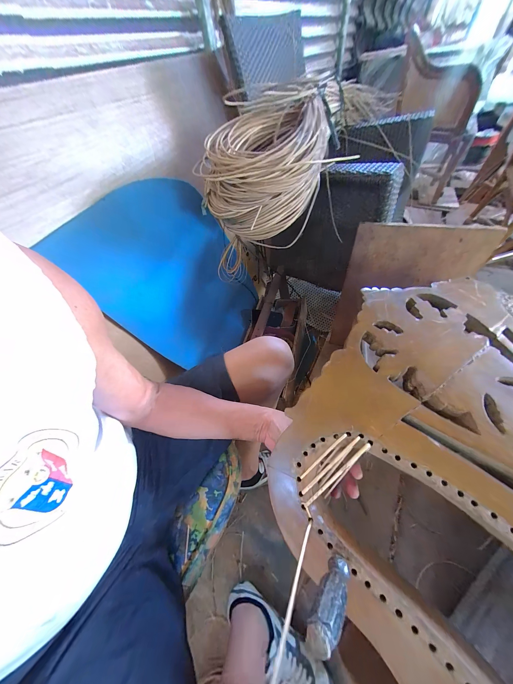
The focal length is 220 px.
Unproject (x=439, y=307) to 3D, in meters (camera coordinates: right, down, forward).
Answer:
(0.282, -0.053, 0.335)

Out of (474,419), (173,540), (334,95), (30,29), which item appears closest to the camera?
(474,419)

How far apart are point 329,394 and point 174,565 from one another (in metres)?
0.395

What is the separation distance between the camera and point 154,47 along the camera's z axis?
0.551m

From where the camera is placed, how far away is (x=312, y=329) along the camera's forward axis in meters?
1.086

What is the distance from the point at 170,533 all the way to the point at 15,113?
2.881 ft

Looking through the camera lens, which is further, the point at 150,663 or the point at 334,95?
the point at 334,95

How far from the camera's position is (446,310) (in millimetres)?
330

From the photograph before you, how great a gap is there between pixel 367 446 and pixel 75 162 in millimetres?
860

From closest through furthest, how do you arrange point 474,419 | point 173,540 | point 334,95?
point 474,419 < point 173,540 < point 334,95

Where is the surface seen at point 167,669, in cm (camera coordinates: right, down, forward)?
(-10.5, 38.6, 25.5)

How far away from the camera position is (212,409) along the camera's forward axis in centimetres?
38.7

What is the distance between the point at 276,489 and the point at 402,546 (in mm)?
615

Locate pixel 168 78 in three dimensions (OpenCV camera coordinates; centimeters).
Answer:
(-25.6, -76.2, 62.5)

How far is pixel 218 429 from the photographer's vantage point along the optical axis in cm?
38.5

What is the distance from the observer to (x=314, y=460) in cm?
27.7

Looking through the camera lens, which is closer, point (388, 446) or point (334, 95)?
point (388, 446)

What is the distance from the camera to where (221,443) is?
1.489 feet

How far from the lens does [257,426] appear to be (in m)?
0.375

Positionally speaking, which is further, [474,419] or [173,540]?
[173,540]

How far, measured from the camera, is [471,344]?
0.296 meters

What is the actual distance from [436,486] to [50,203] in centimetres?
87.9

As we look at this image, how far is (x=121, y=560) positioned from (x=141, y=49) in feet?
3.540
